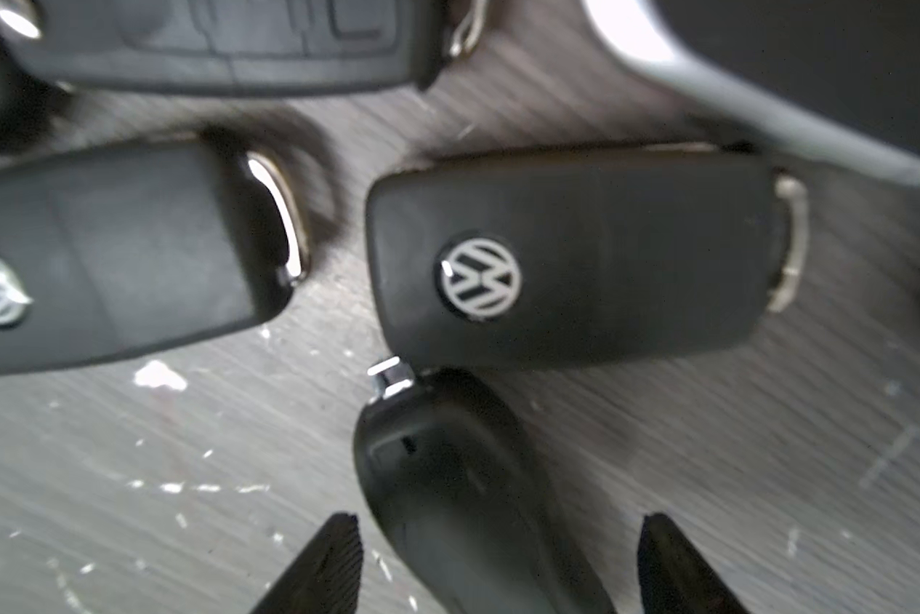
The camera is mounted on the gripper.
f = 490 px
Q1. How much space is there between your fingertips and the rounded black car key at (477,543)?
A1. 0.011 meters

